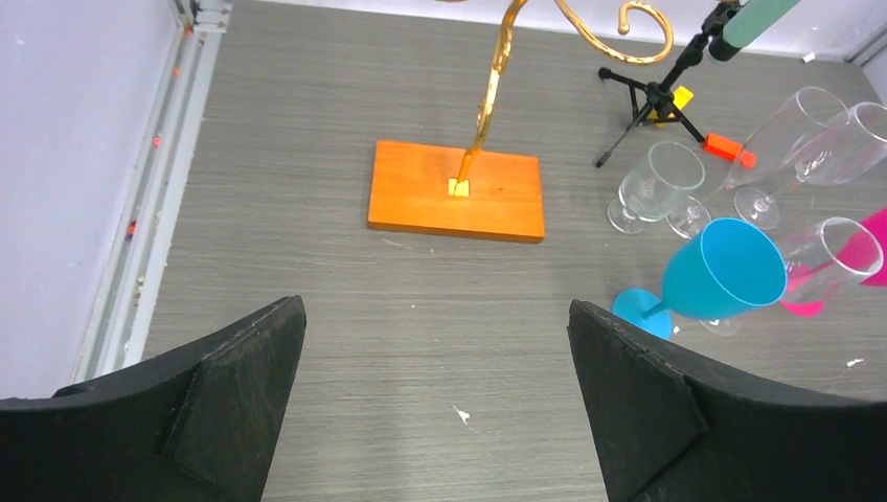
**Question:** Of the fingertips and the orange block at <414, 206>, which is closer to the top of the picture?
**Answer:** The orange block at <414, 206>.

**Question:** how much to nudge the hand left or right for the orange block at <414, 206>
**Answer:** 30 mm to the left.

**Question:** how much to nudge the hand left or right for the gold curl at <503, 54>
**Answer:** 57 mm to the right.

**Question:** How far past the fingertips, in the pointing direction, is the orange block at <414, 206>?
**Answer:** 306 mm.

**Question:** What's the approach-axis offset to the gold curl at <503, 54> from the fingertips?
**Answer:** 302 mm.

